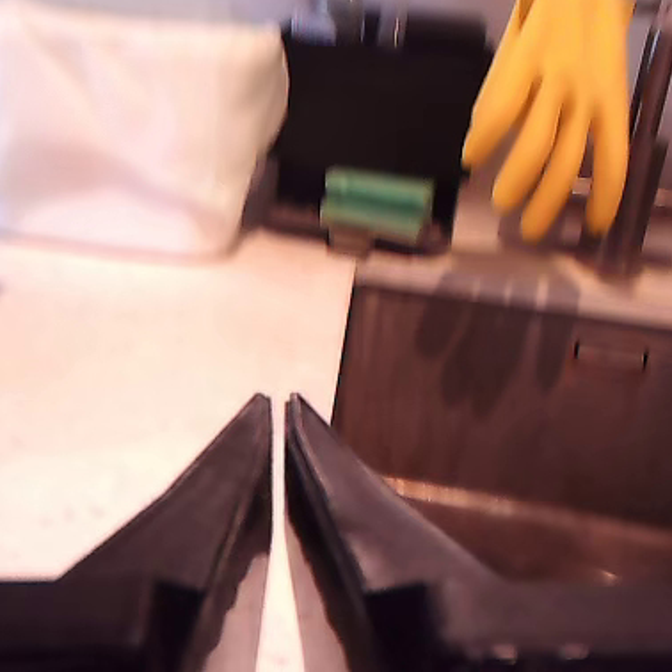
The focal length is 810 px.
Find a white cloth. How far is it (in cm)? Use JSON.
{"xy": [120, 130], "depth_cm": 59.2}
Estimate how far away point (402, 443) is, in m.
0.776
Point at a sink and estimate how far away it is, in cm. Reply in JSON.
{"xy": [573, 532], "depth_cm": 75.6}
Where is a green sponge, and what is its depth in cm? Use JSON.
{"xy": [377, 200], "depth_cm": 73.3}
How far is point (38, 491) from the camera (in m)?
0.339
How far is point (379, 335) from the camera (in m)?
0.749
